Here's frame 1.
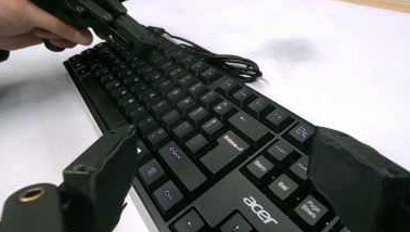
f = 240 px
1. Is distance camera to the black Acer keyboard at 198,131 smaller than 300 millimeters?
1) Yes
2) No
1) Yes
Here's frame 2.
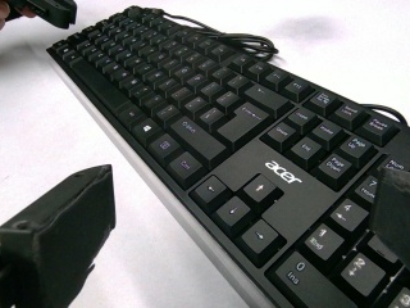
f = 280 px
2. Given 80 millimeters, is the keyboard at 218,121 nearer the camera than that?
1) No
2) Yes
1) No
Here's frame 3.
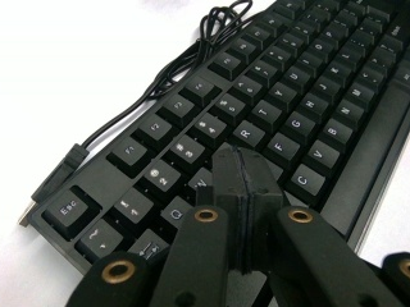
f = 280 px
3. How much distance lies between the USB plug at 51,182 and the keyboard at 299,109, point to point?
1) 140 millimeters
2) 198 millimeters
1) 140 millimeters
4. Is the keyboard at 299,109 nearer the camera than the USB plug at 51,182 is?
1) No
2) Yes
1) No
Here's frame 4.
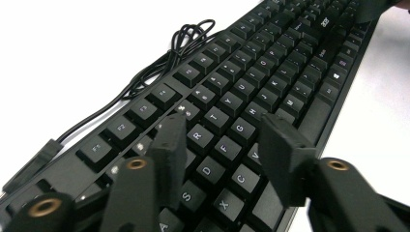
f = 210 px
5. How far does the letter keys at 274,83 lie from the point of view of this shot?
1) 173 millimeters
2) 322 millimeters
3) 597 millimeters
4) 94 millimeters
1) 173 millimeters
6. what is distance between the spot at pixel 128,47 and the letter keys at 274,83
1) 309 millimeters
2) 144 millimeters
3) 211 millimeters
2) 144 millimeters
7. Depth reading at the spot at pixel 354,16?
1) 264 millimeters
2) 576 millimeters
1) 264 millimeters
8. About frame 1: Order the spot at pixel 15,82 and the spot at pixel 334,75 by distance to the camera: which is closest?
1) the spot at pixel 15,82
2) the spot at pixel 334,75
2) the spot at pixel 334,75
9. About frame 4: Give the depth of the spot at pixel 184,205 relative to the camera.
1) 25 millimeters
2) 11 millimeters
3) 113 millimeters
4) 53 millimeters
3) 113 millimeters
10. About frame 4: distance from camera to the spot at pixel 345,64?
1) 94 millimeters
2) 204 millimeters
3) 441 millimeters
2) 204 millimeters
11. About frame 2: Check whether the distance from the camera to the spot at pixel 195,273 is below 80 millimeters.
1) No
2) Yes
1) No
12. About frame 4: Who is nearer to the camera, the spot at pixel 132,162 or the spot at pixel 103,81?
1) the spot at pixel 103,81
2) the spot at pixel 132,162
2) the spot at pixel 132,162
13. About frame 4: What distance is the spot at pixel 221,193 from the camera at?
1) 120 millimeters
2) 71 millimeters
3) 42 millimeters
1) 120 millimeters
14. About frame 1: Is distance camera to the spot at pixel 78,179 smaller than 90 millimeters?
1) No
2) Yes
2) Yes
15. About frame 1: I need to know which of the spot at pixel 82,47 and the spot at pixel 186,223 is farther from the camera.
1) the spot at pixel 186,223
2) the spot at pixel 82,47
2) the spot at pixel 82,47
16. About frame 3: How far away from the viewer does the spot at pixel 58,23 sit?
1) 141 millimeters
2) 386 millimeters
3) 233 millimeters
3) 233 millimeters
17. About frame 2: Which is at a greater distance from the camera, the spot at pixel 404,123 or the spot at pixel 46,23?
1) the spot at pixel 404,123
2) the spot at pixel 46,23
2) the spot at pixel 46,23
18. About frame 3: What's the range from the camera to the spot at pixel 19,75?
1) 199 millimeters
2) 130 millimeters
1) 199 millimeters
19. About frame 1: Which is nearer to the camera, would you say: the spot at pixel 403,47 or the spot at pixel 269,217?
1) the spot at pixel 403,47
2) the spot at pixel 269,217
2) the spot at pixel 269,217
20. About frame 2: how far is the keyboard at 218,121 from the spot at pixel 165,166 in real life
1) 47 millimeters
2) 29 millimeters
1) 47 millimeters
